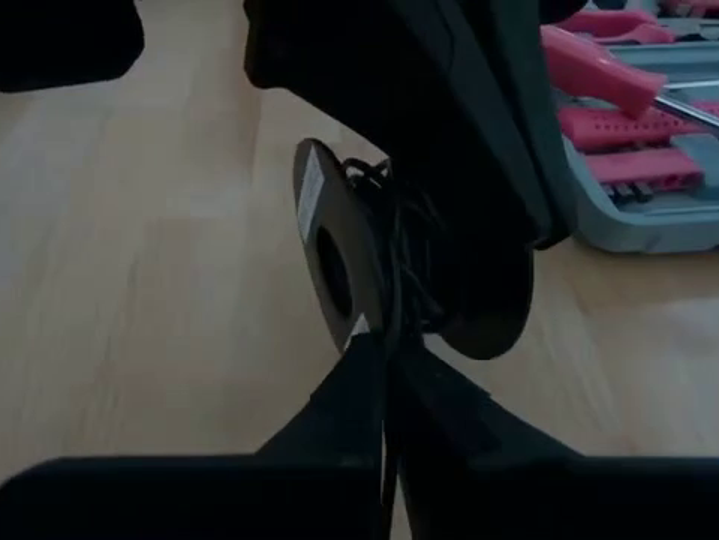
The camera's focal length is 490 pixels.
- Which is closer to the camera if you compare point column 35, row 335 and the round black spool at pixel column 370, row 257? Tell me briefly.
- Going with the round black spool at pixel column 370, row 257.
- Work out whether point column 538, row 324 or point column 276, row 468 is the more distant one. Tell me briefly.
- Point column 538, row 324, by depth.
- Pick the farther one: point column 553, row 123 or point column 704, row 281. Tell me briefly.
- Farther: point column 704, row 281
- Say the depth of point column 402, row 306. Tell me briefly.
- Roughly 10.8 cm.
- dist point column 704, row 281 to the round black spool at pixel column 370, row 257? Tell me briefly.
- Roughly 16.5 cm in a straight line.
- Roughly how far is point column 553, row 123 from point column 276, row 468 in the actual scene? Tell me briefly.
- Around 9.5 cm, point to point.
